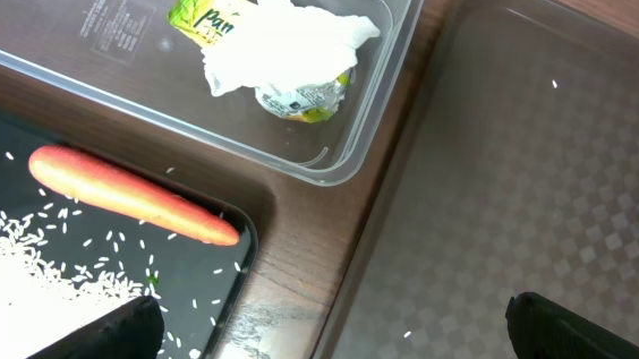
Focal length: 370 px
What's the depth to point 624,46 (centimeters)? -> 29.6 centimeters
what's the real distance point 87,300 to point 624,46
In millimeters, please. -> 461 millimeters
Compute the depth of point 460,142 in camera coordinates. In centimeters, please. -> 28.1 centimeters
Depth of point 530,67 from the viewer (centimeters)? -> 29.1 centimeters
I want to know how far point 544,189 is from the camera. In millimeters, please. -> 280 millimeters
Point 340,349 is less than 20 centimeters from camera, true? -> No
